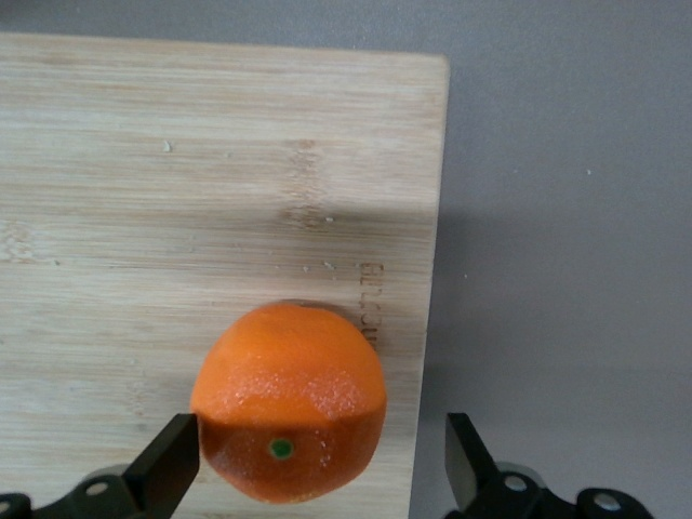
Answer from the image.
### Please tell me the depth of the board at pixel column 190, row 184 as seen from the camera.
17.0 centimeters.

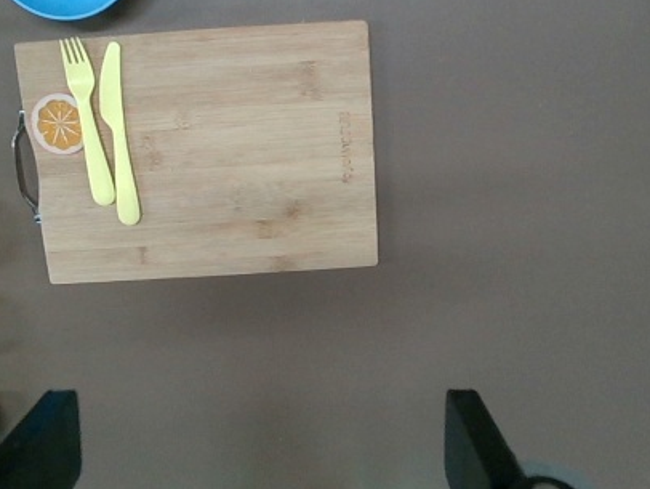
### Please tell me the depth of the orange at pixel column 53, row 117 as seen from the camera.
58.2 centimeters.

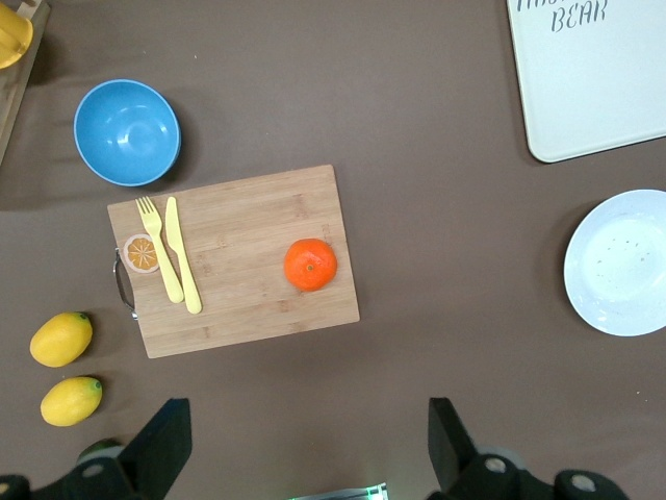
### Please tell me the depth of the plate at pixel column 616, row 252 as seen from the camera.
62.2 centimeters.

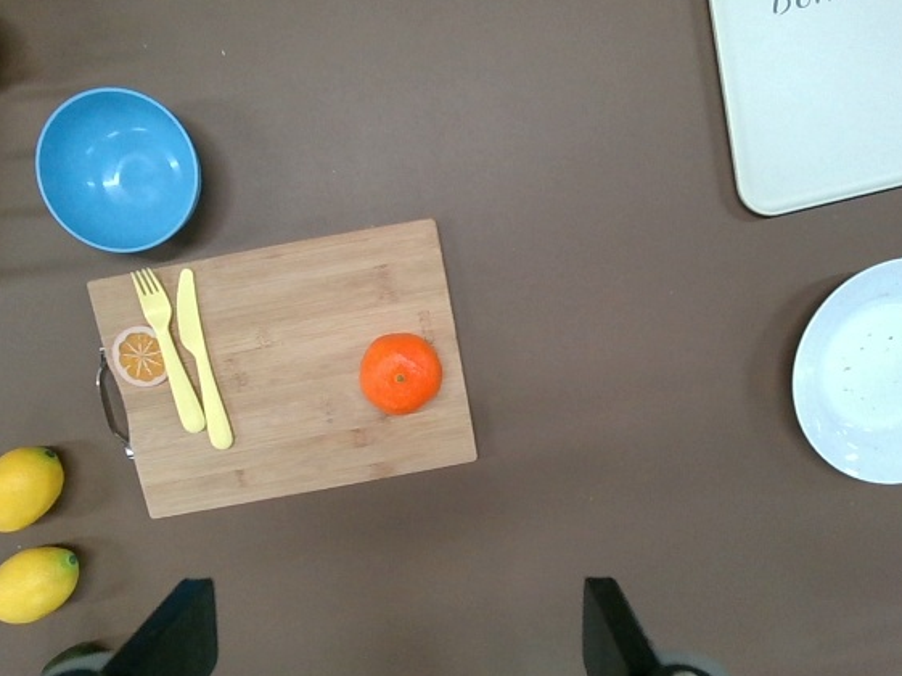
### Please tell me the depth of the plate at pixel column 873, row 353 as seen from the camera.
62.1 centimeters.

